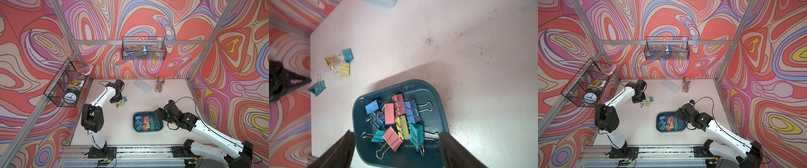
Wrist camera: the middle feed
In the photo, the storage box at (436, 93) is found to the right of the gripper.
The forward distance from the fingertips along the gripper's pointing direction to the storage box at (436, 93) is 85 mm.
